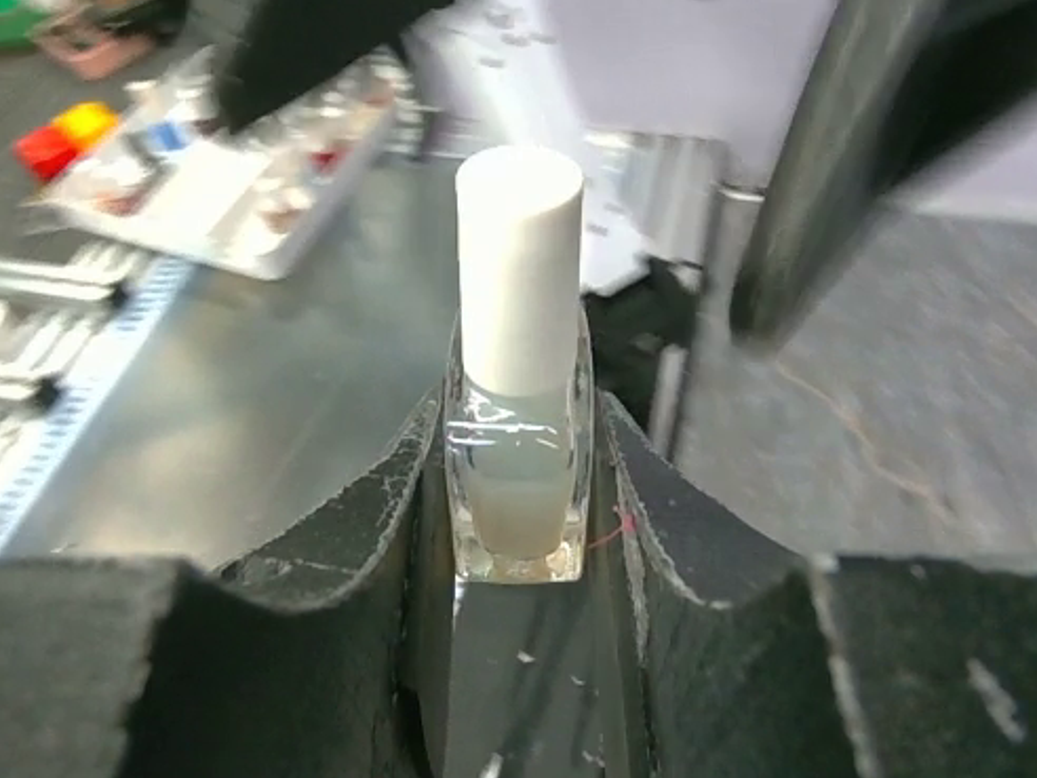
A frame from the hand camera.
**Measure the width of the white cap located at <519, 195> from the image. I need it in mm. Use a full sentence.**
The real-world width of the white cap located at <519, 195> is close to 15 mm.

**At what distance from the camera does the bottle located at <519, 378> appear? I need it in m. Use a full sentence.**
From where the picture was taken, the bottle located at <519, 378> is about 0.108 m away.

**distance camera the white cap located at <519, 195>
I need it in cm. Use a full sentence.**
From the lens, the white cap located at <519, 195> is about 9.6 cm away.

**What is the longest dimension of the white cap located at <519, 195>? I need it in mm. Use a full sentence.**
Along its longest axis, the white cap located at <519, 195> measures 32 mm.

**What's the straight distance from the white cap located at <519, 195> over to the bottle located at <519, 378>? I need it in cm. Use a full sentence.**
The straight-line distance between the white cap located at <519, 195> and the bottle located at <519, 378> is 2.5 cm.

